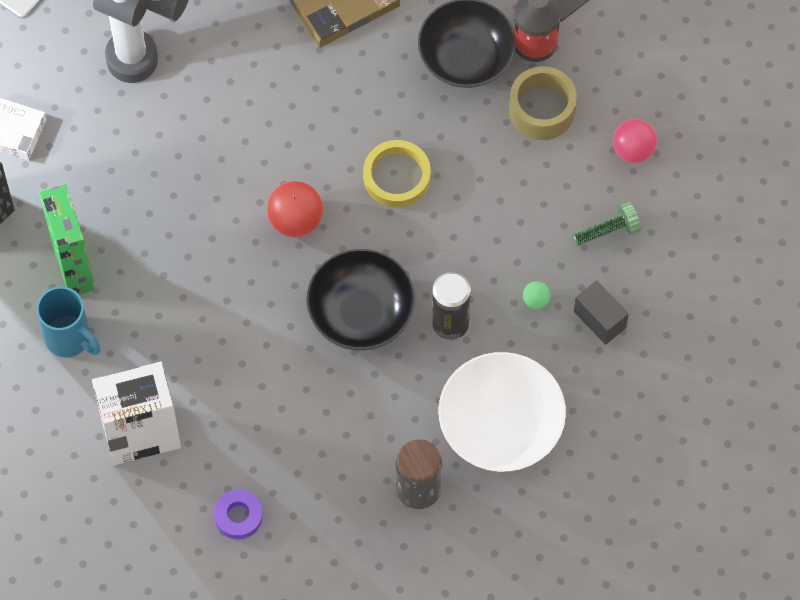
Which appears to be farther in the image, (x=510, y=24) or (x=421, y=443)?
(x=510, y=24)

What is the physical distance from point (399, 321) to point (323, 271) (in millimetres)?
131

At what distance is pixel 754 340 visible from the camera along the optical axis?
490.4 centimetres

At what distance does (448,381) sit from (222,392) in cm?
32.7

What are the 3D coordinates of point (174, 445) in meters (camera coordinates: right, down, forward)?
(-0.320, 0.206, 4.827)

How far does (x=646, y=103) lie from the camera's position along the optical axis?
5.049 m

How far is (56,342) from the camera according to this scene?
484.6 cm

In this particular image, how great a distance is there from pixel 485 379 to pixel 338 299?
9.74 inches

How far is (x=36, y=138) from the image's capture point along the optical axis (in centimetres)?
501.8

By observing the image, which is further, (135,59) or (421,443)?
(135,59)

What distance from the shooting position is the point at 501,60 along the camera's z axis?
5055mm

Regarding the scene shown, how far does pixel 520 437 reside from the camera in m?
4.845

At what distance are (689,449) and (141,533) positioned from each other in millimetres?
786

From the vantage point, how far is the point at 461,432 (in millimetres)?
4840

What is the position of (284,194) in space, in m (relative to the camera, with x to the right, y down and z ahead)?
(-0.167, -0.152, 4.914)

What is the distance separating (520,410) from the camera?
4860 millimetres

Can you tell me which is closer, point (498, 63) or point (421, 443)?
point (421, 443)
